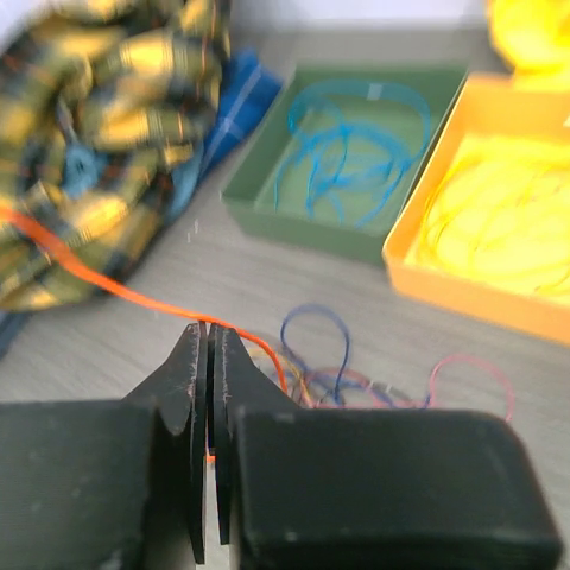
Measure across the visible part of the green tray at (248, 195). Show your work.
Actual size: about 20.8 cm
Edges: (296, 244), (375, 65)
Size in the image = sqrt((375 - 296)^2 + (244 - 65)^2) = 196 px
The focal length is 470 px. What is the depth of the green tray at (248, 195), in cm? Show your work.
Distance from the camera = focal length * actual size / size in the image = 470 * 20.8 / 196 = 49.9 cm
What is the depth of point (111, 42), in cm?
52.4
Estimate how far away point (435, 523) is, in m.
0.029
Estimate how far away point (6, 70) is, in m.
0.497
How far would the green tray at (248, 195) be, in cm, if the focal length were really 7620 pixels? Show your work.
Distance from the camera = focal length * actual size / size in the image = 7620 * 20.8 / 196 = 808.7 cm
